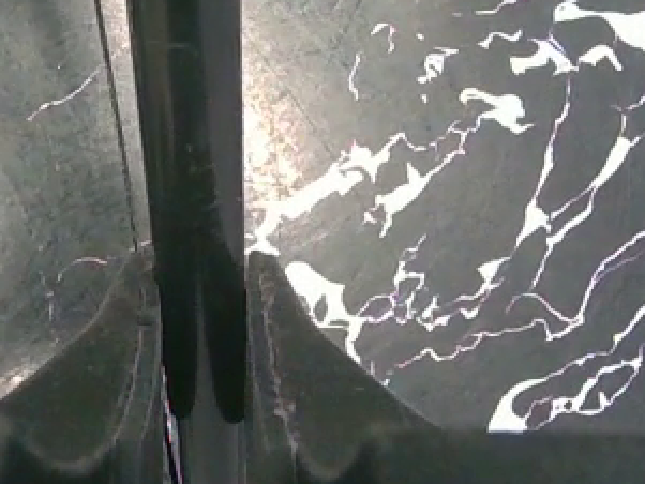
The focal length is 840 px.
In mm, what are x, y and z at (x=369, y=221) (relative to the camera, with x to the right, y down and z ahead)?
(13, -6, 247)

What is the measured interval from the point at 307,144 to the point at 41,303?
8.6cm

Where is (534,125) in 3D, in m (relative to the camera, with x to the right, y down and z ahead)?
(0.062, -0.035, 0.256)

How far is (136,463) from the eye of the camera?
0.230 ft

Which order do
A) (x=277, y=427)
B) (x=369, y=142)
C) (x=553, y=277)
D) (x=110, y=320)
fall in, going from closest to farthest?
(x=277, y=427) → (x=110, y=320) → (x=369, y=142) → (x=553, y=277)

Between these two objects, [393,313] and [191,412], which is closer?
[191,412]

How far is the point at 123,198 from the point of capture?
226 millimetres

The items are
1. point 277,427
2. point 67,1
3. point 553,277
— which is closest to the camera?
point 277,427

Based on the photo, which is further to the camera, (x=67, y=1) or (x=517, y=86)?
(x=517, y=86)

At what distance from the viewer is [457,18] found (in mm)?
243

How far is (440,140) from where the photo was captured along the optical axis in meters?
0.249

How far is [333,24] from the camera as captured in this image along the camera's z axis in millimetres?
233

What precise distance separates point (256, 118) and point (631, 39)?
117 mm

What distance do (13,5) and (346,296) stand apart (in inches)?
4.86

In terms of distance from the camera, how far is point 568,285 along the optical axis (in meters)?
0.270

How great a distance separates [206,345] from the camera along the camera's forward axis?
0.374ft

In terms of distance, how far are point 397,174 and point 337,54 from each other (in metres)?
0.039

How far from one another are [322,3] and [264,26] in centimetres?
1.8

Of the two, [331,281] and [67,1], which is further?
[331,281]

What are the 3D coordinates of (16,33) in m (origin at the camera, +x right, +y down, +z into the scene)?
(-0.080, -0.055, 0.209)

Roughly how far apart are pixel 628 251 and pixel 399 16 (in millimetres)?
104

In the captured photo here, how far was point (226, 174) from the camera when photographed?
94mm

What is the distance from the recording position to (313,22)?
0.231m
